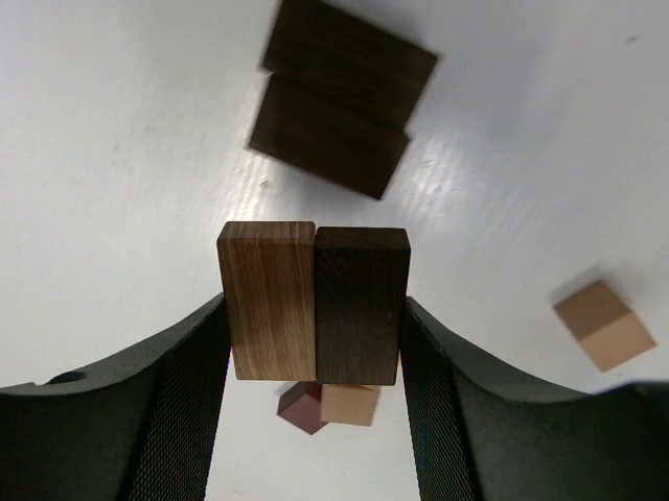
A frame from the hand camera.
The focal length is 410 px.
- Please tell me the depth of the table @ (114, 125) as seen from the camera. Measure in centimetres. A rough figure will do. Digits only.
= 18
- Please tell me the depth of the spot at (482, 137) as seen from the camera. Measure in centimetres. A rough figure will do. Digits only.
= 18
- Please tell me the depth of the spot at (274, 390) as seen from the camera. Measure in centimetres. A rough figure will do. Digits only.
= 27
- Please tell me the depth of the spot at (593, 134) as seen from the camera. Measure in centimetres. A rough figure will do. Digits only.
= 18
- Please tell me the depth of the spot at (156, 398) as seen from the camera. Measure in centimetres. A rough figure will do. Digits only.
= 8
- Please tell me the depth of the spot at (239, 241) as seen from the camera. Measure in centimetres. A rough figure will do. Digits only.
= 12
